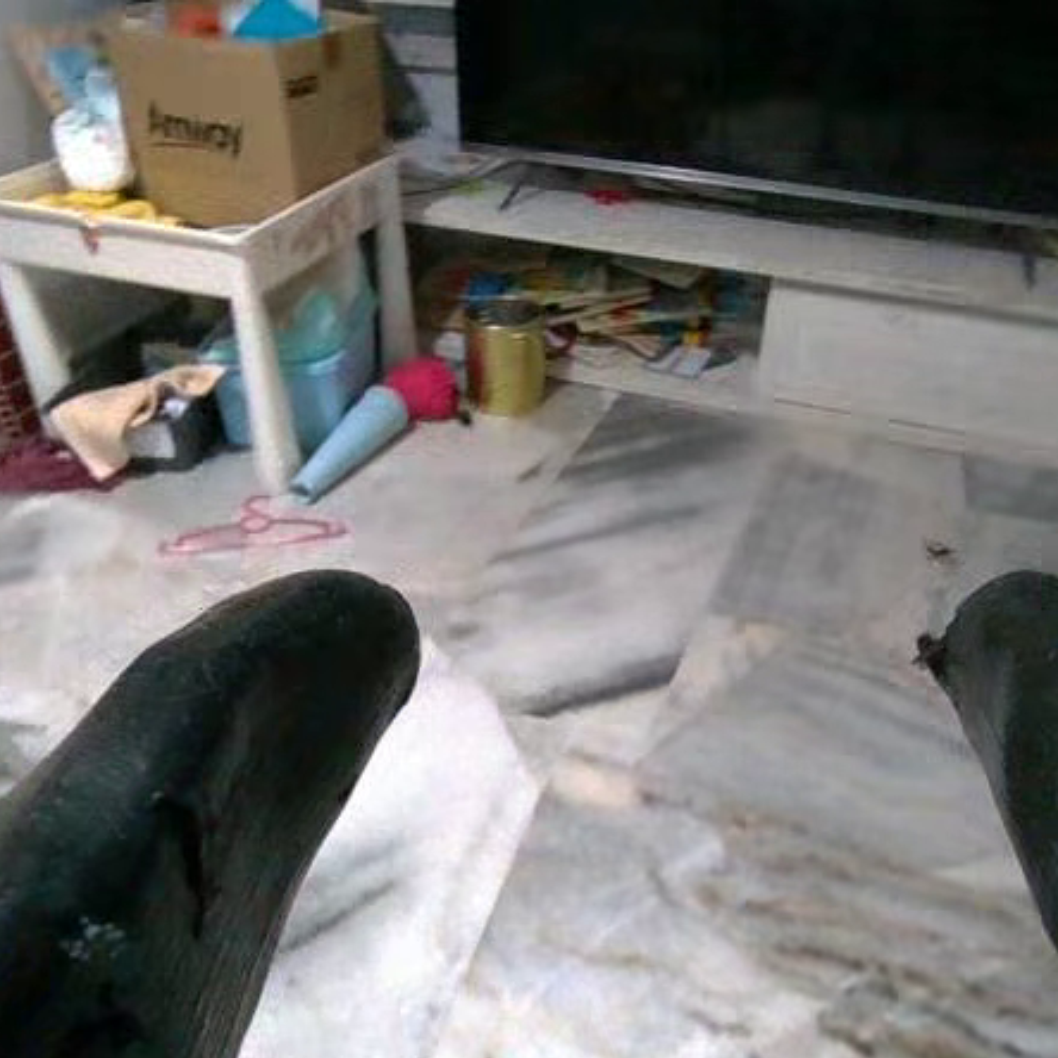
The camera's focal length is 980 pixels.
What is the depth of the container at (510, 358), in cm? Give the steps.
Physical size: about 12.3 cm
Edges: (468, 358), (544, 358)
Apparent size = 544 - 468 = 76 px
Distance = focal length * physical size / apparent size = 980 * 12.3 / 76 = 158.6 cm
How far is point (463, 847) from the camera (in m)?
0.948
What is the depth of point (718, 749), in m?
1.048
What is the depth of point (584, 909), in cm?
89.8
